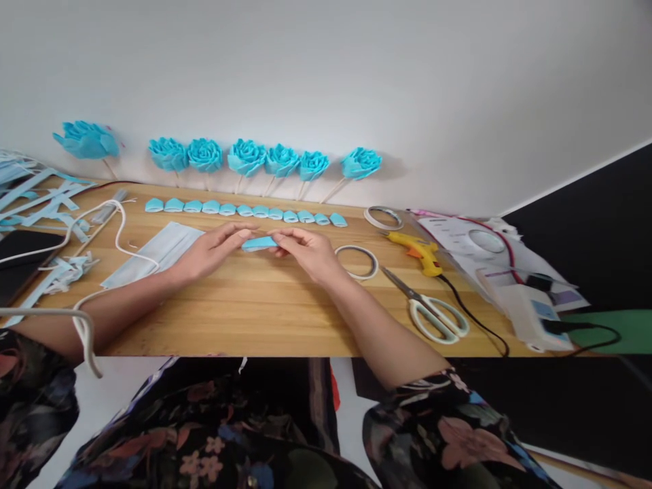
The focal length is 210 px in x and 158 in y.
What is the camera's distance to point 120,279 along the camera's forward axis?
22.6 cm

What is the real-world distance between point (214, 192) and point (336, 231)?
11.33 inches

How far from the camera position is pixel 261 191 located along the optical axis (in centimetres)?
45.5

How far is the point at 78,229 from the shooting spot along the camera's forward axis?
0.761 ft

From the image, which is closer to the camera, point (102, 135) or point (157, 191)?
point (102, 135)

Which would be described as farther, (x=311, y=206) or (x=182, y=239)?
(x=311, y=206)

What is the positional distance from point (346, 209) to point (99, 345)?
53.6 cm

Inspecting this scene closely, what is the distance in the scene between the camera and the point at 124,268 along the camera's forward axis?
0.239 meters

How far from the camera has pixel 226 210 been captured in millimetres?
381

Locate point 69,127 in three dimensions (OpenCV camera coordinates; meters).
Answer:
(-0.352, -0.223, 0.203)

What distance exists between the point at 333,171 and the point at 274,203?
14.4 centimetres

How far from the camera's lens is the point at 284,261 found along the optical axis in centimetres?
36.3

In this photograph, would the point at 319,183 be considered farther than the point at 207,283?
Yes

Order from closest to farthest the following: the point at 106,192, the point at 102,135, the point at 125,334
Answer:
the point at 125,334
the point at 102,135
the point at 106,192

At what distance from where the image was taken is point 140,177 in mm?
339

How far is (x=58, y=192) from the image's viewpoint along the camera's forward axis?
243 mm

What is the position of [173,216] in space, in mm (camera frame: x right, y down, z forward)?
(-270, -68, 324)

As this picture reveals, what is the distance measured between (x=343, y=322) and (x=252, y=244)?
7.92 inches

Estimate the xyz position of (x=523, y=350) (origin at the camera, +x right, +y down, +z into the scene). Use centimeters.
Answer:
(30.0, 22.6, 46.3)

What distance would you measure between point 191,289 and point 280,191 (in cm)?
32.9

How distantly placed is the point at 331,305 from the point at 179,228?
11.88 inches

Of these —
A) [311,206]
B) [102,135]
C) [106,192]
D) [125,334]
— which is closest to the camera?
[125,334]

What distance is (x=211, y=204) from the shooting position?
37.7cm
